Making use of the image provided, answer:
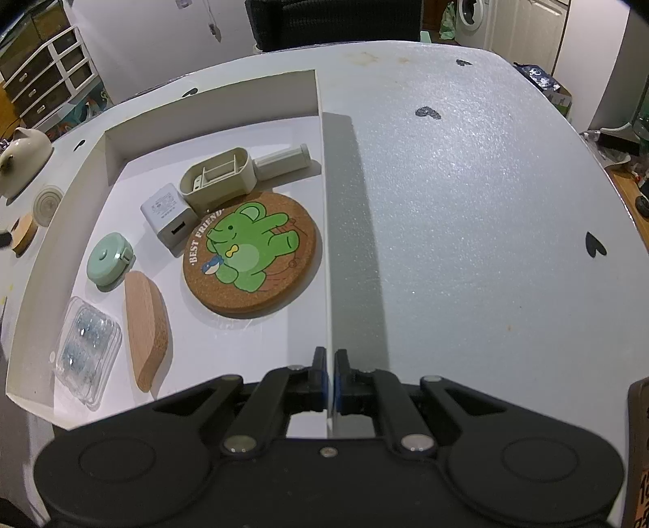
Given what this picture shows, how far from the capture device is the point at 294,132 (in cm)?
26.6

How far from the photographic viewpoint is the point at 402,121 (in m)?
0.26

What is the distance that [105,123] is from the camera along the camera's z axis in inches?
15.05

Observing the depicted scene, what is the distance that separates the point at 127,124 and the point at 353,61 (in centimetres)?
31.0

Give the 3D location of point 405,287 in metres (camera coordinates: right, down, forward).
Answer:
(0.046, 0.003, 0.183)

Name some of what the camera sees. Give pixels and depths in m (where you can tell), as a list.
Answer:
- elephant coaster (250, 256): 0.194 m
- white box (316, 134)

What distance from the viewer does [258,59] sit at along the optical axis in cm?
38.1

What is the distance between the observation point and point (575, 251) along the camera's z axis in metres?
0.18

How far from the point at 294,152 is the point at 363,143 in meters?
0.07

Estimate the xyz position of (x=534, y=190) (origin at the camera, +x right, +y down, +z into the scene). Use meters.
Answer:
(0.176, -0.080, 0.212)

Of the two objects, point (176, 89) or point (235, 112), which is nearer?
point (235, 112)

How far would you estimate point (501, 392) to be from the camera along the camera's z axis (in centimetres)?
14.7

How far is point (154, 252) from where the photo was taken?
216 millimetres

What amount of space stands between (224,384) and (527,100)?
445 mm

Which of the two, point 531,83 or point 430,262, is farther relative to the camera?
point 531,83

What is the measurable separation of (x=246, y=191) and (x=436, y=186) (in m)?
0.15

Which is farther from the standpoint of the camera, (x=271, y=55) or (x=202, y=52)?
(x=202, y=52)

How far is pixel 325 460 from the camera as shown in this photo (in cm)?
5.0
